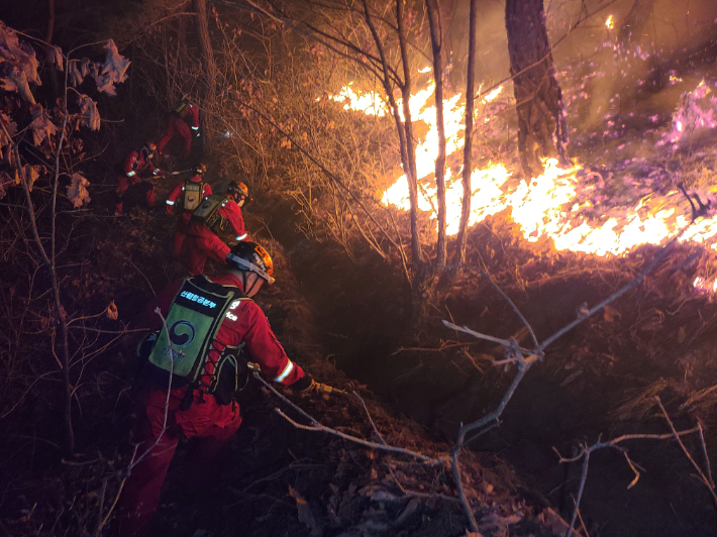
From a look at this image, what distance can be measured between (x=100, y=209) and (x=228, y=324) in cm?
750

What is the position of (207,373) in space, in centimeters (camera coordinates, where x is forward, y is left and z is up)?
(317, 126, -88)

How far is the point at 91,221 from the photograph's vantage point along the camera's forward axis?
787cm

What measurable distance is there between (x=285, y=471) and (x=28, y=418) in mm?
3417

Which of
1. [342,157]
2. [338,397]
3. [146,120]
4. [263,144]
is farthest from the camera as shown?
[146,120]

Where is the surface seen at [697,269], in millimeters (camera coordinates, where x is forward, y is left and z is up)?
(3590, -3215, -5)

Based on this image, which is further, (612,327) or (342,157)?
(342,157)

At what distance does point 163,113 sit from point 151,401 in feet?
38.3

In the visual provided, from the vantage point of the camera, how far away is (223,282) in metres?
3.44

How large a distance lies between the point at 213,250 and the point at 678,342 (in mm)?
5753

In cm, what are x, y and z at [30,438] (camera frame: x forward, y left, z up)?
(400, 346, -180)

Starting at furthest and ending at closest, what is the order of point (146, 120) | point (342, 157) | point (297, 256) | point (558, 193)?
point (146, 120)
point (297, 256)
point (342, 157)
point (558, 193)

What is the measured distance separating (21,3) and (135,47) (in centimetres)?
259

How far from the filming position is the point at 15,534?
2824 mm

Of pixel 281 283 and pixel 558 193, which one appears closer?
pixel 558 193

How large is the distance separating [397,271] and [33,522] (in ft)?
14.8

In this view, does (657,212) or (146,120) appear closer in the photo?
(657,212)

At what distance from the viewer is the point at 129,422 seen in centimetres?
406

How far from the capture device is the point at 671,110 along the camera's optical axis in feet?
18.5

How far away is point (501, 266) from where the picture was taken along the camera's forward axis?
15.7ft

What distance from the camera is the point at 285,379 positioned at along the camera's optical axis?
3330 millimetres

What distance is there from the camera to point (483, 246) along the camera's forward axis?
16.9 feet

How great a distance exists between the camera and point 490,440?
352 cm
